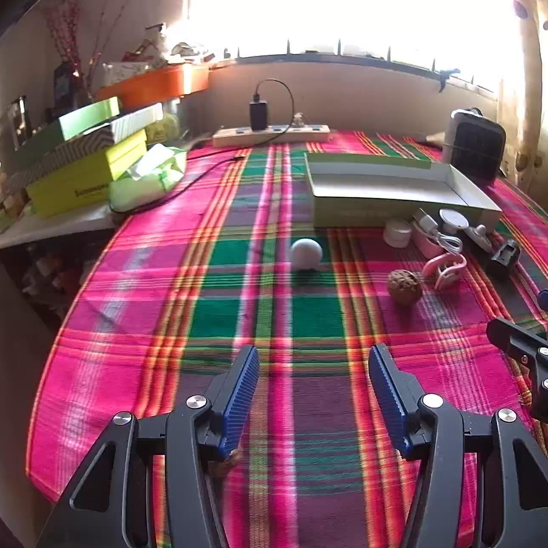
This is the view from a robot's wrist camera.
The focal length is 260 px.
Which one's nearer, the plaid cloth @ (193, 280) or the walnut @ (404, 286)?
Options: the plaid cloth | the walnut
the walnut

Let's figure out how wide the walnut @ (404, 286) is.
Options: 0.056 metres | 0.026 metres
0.026 metres

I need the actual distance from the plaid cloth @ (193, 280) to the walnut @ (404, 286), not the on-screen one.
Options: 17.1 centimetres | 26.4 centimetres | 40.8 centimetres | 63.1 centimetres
17.1 centimetres

